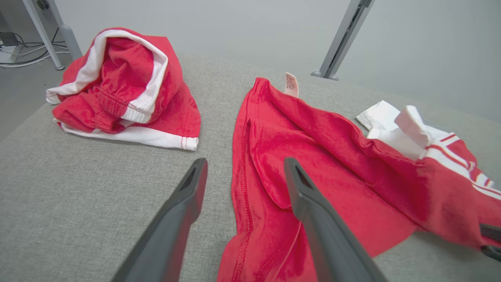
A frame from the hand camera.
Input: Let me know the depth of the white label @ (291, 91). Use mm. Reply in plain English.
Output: Relative to the camera, the white label @ (291, 91) sits at a depth of 279 mm.
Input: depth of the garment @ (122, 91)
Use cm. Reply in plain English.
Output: The range from the camera to the garment @ (122, 91) is 17.8 cm.
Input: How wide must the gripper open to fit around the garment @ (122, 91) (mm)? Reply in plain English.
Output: The real width of the garment @ (122, 91) is roughly 111 mm.
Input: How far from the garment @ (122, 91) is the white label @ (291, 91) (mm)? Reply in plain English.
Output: The garment @ (122, 91) lies at a distance from the white label @ (291, 91) of about 207 mm.
